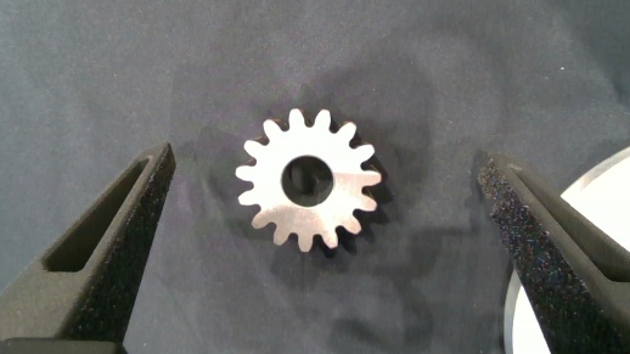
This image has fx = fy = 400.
[request] Estimate the distance from the camera to pixel (240,61). Measure in centimetres.
[reply] Around 13.6 centimetres
[request] Estimate the distance from the camera to pixel (67,338). Measure in centimetres.
[reply] Around 6.2 centimetres
[request] Estimate the distance from the camera to the dark mat seen at (88,51). Measure in centimetres.
[reply] Around 13.6 centimetres
[request] Estimate the distance from the camera to pixel (152,320). Measure in centimetres.
[reply] Around 15.1 centimetres
[request] Estimate the distance from the camera to pixel (191,138). Measure in centimetres.
[reply] Around 14.0 centimetres
[request] Estimate the distance from the camera to the loose gear seen at (309,180). Measure in centimetres.
[reply] Around 14.1 centimetres
